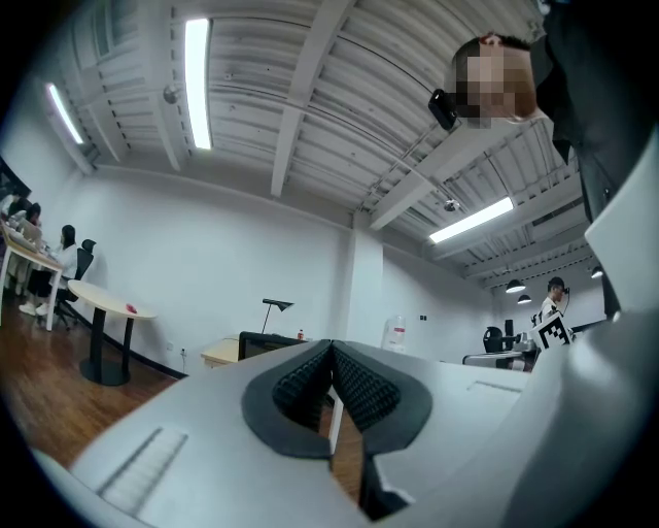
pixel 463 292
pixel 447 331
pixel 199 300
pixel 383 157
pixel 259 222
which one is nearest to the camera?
pixel 199 300

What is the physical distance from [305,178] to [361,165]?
875mm

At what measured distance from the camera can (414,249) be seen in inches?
124.95

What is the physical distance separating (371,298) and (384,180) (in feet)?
5.65

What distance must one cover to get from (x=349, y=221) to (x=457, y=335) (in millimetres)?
4131

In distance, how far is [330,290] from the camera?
7.354 feet

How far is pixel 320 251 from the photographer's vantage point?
92.56 inches

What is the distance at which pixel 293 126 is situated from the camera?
1.20 metres

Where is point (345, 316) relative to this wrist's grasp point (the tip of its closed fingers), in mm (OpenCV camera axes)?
(199, 676, 1918)

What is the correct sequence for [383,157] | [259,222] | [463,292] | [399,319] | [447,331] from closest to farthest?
[383,157] → [259,222] → [399,319] → [447,331] → [463,292]

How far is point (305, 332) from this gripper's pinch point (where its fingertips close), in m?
2.06

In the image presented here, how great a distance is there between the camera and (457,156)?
113.9cm

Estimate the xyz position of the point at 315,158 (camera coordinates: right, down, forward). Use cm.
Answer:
(-19.6, -140.0, 185.5)

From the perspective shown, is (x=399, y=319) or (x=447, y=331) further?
(x=447, y=331)

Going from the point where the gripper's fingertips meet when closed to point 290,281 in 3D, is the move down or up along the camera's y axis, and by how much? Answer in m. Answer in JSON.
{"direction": "down", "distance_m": 0.201}

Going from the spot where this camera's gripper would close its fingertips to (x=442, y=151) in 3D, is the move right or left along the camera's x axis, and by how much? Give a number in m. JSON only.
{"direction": "right", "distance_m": 1.265}

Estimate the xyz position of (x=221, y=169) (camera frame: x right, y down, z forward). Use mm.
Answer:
(-1713, -1468, 1946)

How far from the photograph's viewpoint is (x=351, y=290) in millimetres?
2092

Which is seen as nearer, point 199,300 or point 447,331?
point 199,300

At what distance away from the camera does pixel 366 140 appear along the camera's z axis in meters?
1.19

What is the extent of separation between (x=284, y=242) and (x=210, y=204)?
1.26 meters

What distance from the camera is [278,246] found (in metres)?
2.11

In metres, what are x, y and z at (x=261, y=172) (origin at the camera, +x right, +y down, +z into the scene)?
(-1.089, -1.413, 2.130)

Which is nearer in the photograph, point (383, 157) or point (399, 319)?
point (383, 157)

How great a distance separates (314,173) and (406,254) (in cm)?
234.1

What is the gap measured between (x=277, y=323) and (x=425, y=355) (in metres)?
3.01

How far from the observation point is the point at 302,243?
7.427 feet
